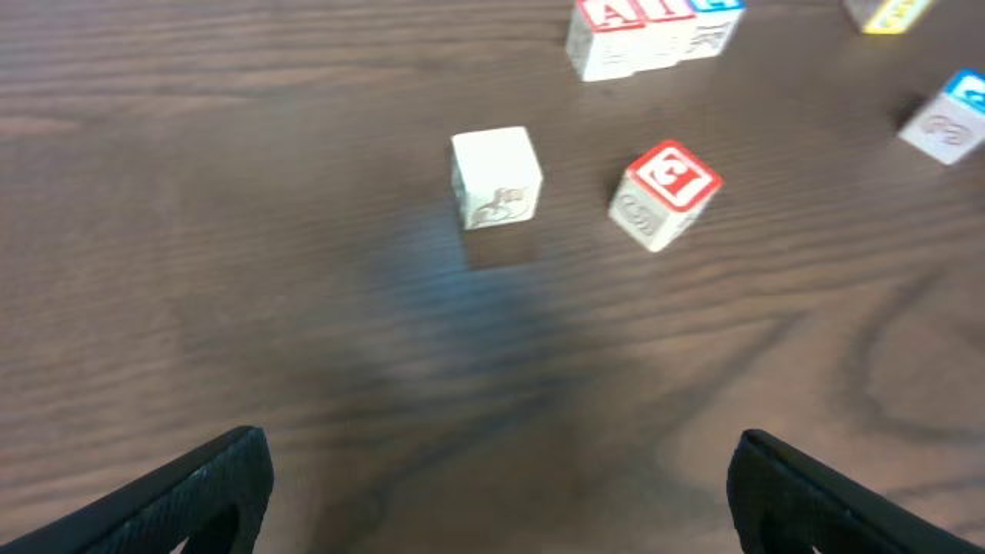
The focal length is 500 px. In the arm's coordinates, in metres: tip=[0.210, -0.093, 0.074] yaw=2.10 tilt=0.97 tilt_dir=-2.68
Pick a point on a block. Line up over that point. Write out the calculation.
Block: pixel (668, 186)
Going straight down, the gripper lands at: (469, 499)
Offset right in the picture ≈ 0.075 m
Offset up in the picture ≈ 0.114 m
Picture right, in the arm's axes = (cos(yaw), sin(yaw)) = (cos(2.10), sin(2.10)) = (-0.505, 0.863)
Picture up, in the arm's axes = (-sin(yaw), cos(yaw)) = (-0.863, -0.505)
Move = offset right × picture right + offset up × picture up = 0.075 × (-0.505, 0.863) + 0.114 × (-0.863, -0.505) = (-0.136, 0.007) m
Goal = tip + move = (0.210, -0.093) + (-0.136, 0.007) = (0.074, -0.086) m
Length of the move = √((-0.136)² + 0.007²) = 0.136 m
Lined up already (within 0.02 m)? 0.136 ≥ 0.02, so no
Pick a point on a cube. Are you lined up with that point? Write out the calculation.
Cube: pixel (497, 177)
Going straight down, the gripper lands at: (469, 499)
Offset right in the picture ≈ 0.006 m
Offset up in the picture ≈ 0.113 m
Picture right, in the arm's axes = (cos(yaw), sin(yaw)) = (cos(2.10), sin(2.10)) = (-0.505, 0.863)
Picture up, in the arm's axes = (-sin(yaw), cos(yaw)) = (-0.863, -0.505)
Move = offset right × picture right + offset up × picture up = 0.006 × (-0.505, 0.863) + 0.113 × (-0.863, -0.505) = (-0.101, -0.052) m
Goal = tip + move = (0.210, -0.093) + (-0.101, -0.052) = (0.109, -0.145) m
Length of the move = √((-0.101)² + (-0.052)²) = 0.114 m
Lined up (within 0.02 m)? 0.114 ≥ 0.02, so no
